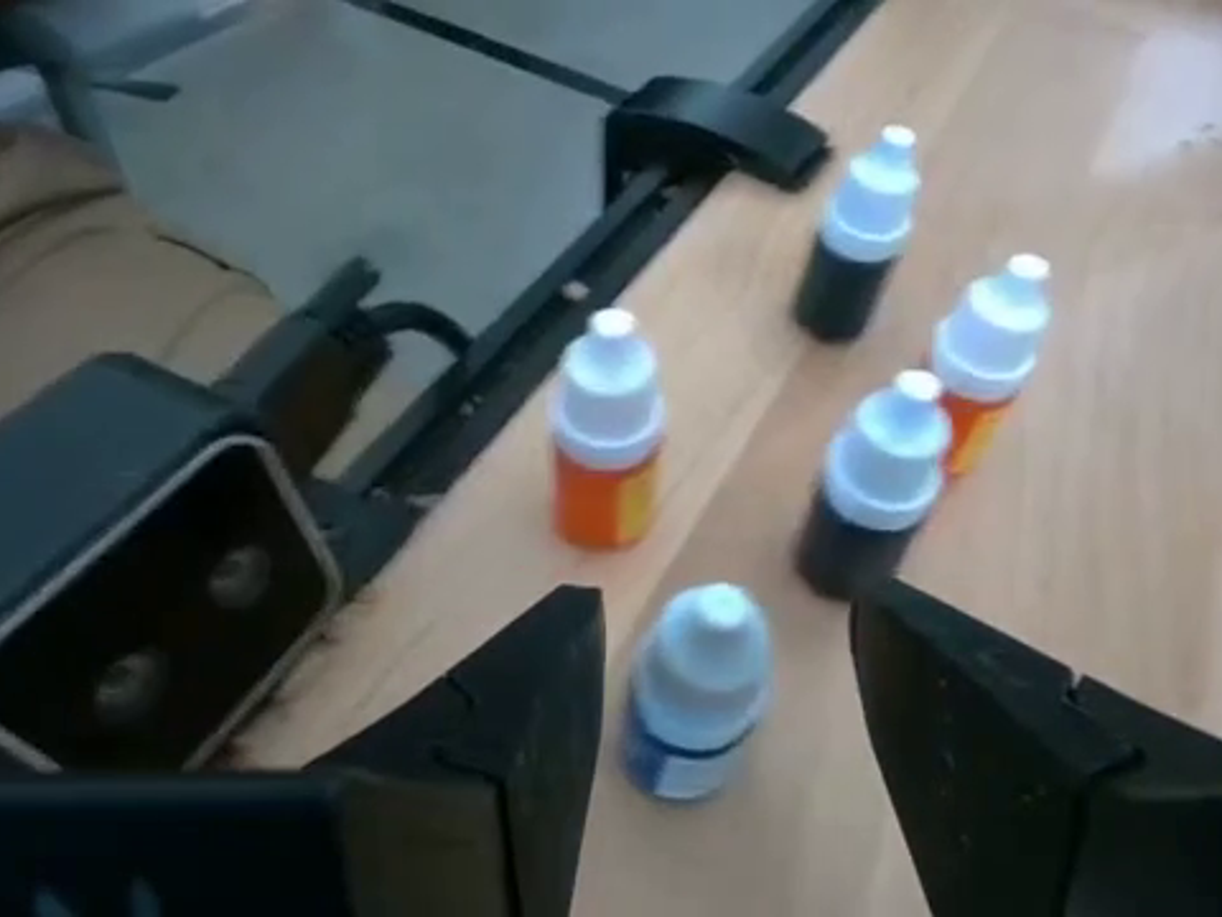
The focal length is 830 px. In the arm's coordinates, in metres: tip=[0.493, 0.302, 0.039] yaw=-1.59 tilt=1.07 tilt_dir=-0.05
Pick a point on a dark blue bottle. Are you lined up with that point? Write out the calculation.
Dark blue bottle: pixel (693, 694)
Going straight down, the gripper lands at: (731, 601)
Gap right in the image ≈ -0.006 m
Gap up in the image ≈ -0.013 m
Image right, in the arm's axes = (cos(yaw), sin(yaw)) = (cos(-1.59), sin(-1.59)) = (-0.019, -1.000)
Image up, in the arm's axes = (-sin(yaw), cos(yaw)) = (1.000, -0.019)
Move = gap right × image right + gap up × image up = -0.006 × (-0.019, -1.000) + (-0.013) × (1.000, -0.019) = (-0.013, 0.006) m
Goal = tip + move = (0.493, 0.302) + (-0.013, 0.006) = (0.480, 0.308) m
Length of the move = √((-0.013)² + 0.006²) = 0.014 m
Lined up (within 0.02 m)? 0.014 < 0.02, so yes
